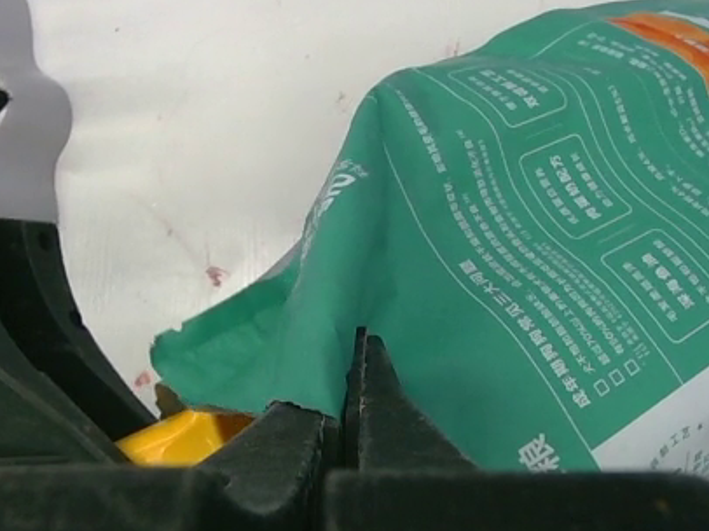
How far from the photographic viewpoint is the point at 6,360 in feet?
0.69

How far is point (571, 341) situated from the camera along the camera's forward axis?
0.16 meters

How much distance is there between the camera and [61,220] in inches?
21.05

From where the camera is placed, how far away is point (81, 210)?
530 millimetres

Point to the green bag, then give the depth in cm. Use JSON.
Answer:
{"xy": [605, 226], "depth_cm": 17.9}

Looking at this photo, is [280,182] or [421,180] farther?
[280,182]

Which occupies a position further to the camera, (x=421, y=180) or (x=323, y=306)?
(x=421, y=180)

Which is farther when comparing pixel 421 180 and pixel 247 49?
pixel 247 49

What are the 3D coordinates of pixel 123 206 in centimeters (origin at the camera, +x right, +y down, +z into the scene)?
(-17.3, -4.4, 51.9)

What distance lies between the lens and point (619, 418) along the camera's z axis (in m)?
0.15

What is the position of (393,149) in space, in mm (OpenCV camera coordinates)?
(10, -29, 173)

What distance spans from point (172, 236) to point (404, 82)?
0.35 metres

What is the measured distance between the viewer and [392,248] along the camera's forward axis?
0.532 ft

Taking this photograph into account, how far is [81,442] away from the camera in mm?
208

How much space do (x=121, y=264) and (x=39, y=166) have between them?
0.333 feet

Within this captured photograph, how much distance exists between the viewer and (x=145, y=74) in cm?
52.8

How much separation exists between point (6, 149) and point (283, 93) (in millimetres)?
207

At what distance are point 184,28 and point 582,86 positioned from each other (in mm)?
400
